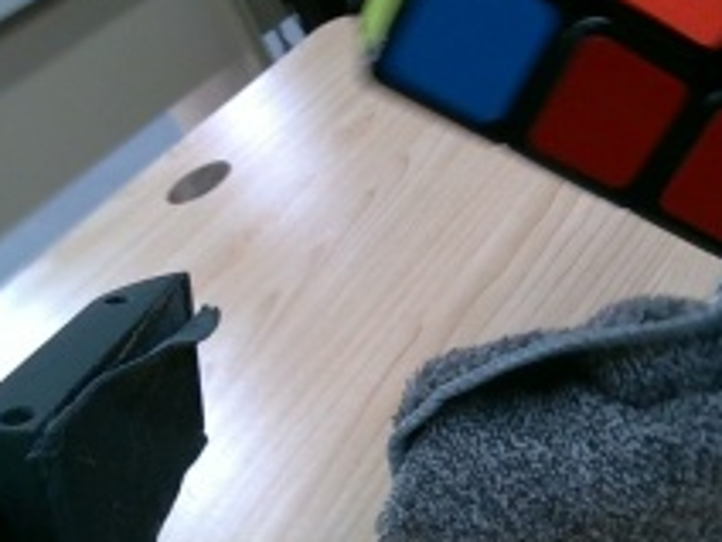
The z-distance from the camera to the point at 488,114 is 0.112 m.
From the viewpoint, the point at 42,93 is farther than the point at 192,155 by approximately 1.016 m.
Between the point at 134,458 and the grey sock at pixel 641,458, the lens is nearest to the point at 134,458.
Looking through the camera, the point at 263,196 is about 0.461 m away.
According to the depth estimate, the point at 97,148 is 1.680 m from the camera.
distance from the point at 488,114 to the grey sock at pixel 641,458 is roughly 0.093 m
